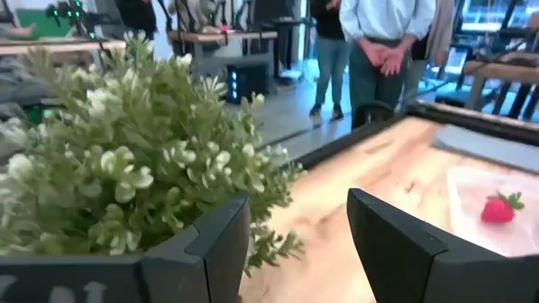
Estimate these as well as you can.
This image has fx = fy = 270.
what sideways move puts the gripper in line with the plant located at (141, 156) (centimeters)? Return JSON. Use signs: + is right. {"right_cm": -6.8}
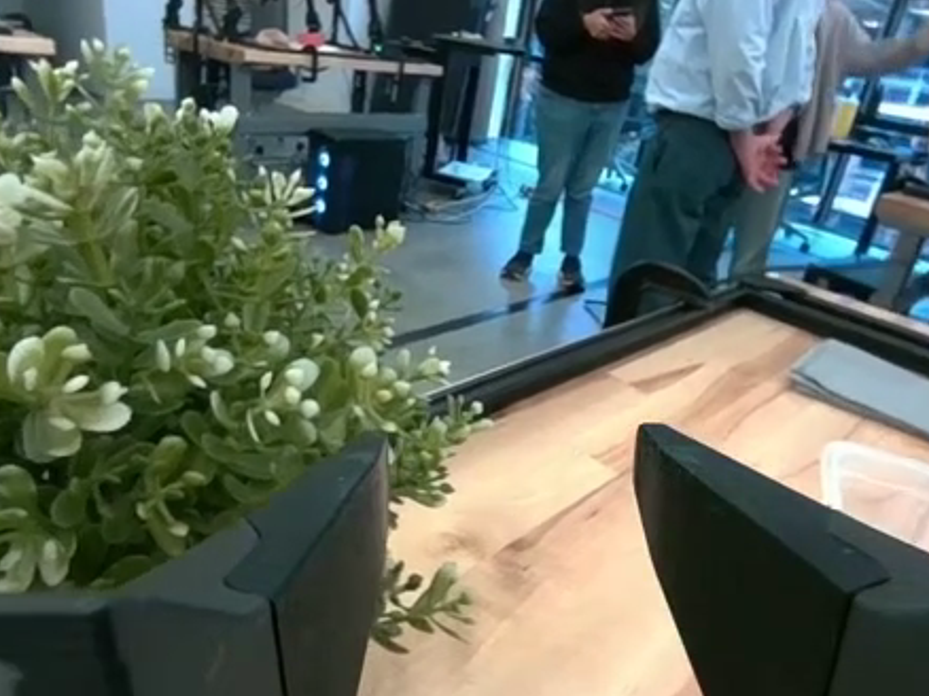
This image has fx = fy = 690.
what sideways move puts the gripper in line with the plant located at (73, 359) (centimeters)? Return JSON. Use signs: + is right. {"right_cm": -6.2}
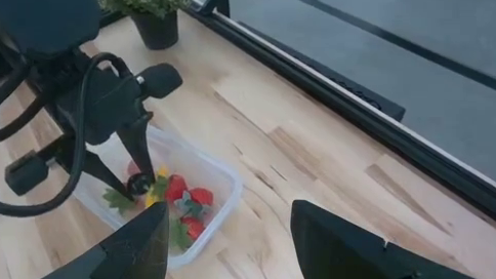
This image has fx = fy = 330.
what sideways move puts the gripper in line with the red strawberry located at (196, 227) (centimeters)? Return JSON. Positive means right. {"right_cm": -1.4}
